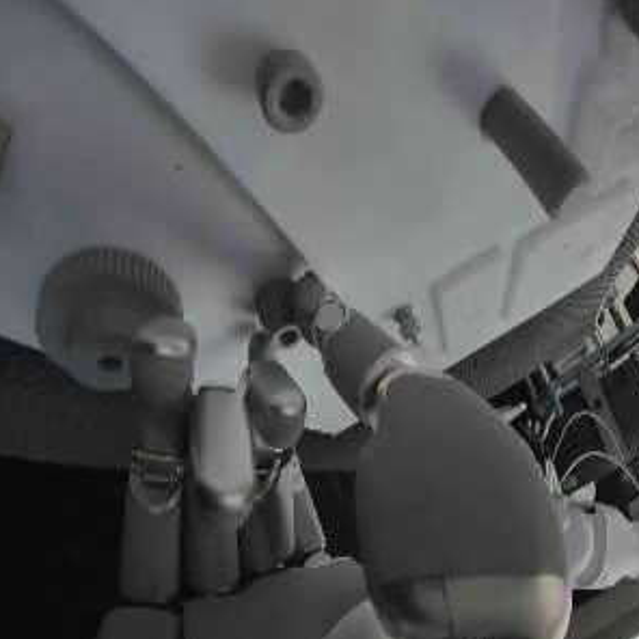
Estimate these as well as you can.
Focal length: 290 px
Relative to the camera, the spot at x=193, y=288 sits at a depth of 12 cm.
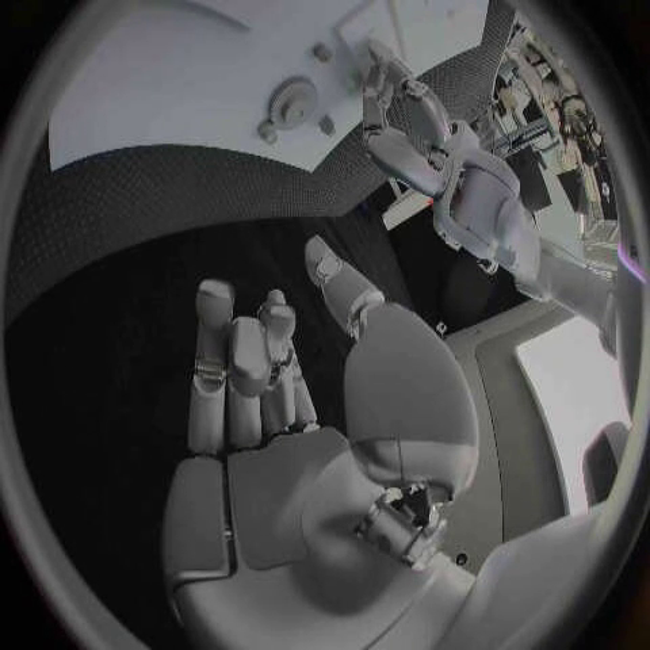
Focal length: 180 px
Relative to the camera, the spot at x=314, y=210 sits at a depth of 52 cm.
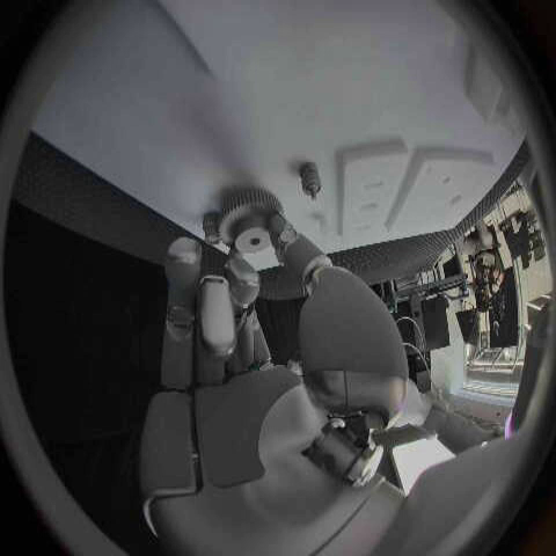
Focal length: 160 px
Relative to the camera, the gear at x=249, y=221 sits at a depth of 12 cm.
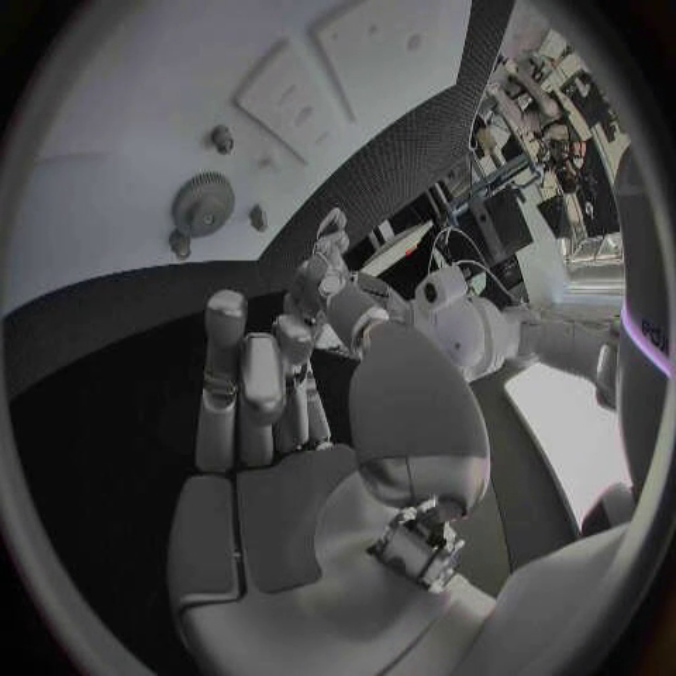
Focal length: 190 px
Relative to the camera, the spot at x=317, y=141 sits at a depth of 16 cm.
